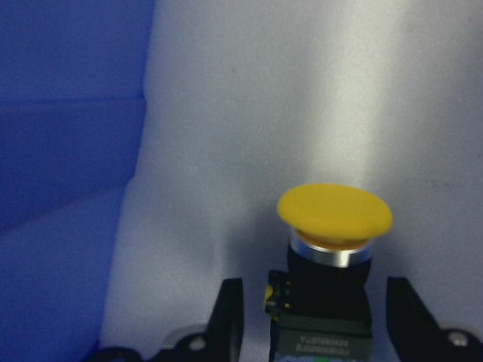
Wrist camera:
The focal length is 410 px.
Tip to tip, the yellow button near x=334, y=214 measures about 4.5 cm.
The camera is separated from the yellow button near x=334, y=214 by 15.1 cm.
